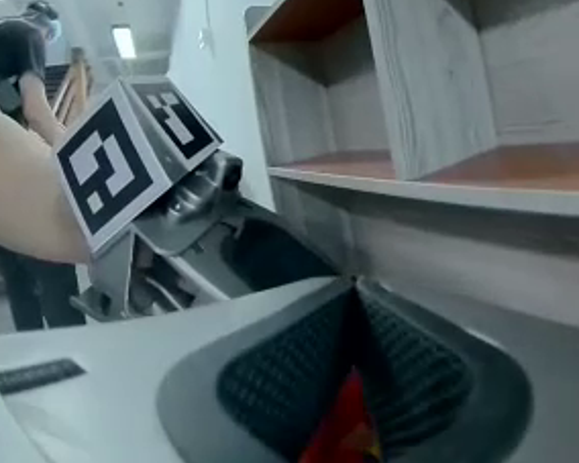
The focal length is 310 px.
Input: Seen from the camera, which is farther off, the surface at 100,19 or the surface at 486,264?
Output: the surface at 100,19
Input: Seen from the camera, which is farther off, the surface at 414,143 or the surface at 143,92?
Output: the surface at 414,143
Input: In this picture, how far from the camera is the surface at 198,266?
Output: roughly 16 cm
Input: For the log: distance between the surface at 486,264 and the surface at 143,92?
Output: roughly 36 cm
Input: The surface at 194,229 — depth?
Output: roughly 18 cm
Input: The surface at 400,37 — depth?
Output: roughly 18 cm
